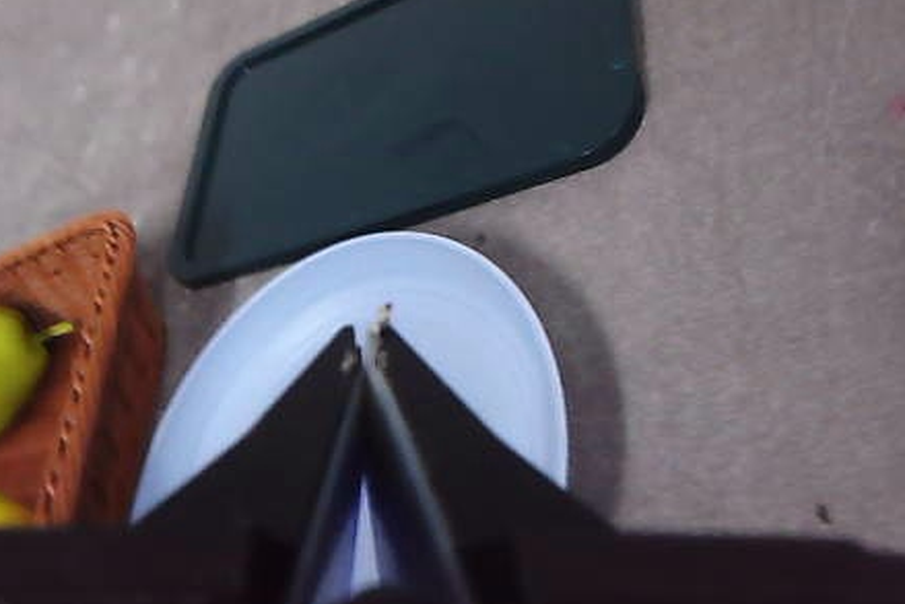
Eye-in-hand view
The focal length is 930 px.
Prompt: Gripper pointing at the plate near (462, 316) with under 0.05 m of offset from its axis? Write 1 for yes and 0 for no.
Response: 0

Prompt: How far left or right should I steer the arm to line up with the black tray near (471, 81)? [metres] Round it. Reply in plain English.
Response: Compared with the fingertips, the black tray near (471, 81) sits off to the side by 0.05 m to the right.

Prompt: What's the approach-axis offset to the plate near (462, 316) from the fingertips? [metres] Round it. Reply in plain English.
Response: The along-axis distance from the fingertips to the plate near (462, 316) works out to 0.21 m.

Prompt: What forward distance along the approach axis separates the fingertips from the black tray near (471, 81)? [metres] Round it. Reply in plain English.
Response: The remaining forward travel before the fingers are even with the black tray near (471, 81) is 0.31 m.

